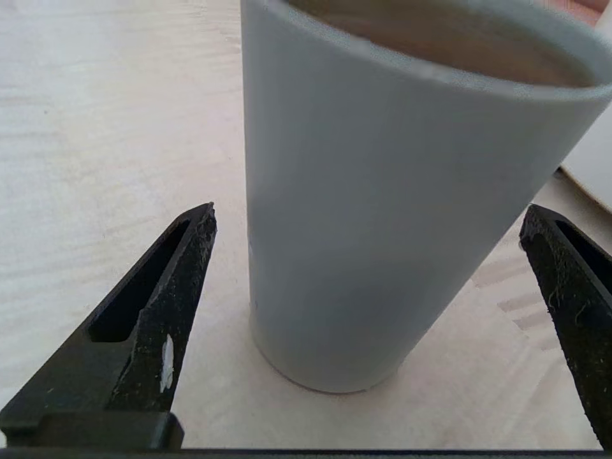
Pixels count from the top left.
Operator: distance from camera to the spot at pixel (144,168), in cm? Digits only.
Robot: 20.4
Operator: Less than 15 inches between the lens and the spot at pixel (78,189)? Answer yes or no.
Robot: Yes
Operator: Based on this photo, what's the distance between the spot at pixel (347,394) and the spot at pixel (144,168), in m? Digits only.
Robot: 0.141
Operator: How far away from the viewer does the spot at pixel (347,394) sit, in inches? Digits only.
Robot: 5.3
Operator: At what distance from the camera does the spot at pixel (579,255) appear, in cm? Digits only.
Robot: 8.9
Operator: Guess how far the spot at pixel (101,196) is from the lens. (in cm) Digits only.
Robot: 18.6
